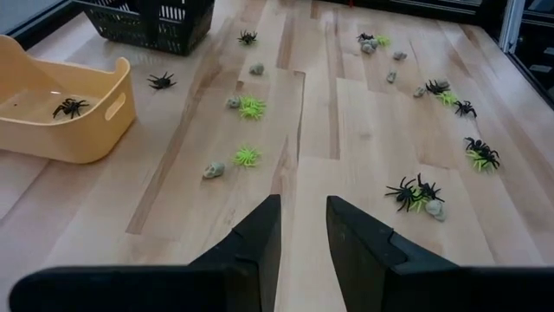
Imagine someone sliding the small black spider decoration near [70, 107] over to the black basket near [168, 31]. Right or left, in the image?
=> right
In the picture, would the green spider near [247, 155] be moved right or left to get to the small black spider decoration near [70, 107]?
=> left
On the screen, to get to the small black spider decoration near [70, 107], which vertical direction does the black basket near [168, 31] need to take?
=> down
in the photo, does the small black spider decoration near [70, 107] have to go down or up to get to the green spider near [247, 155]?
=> down
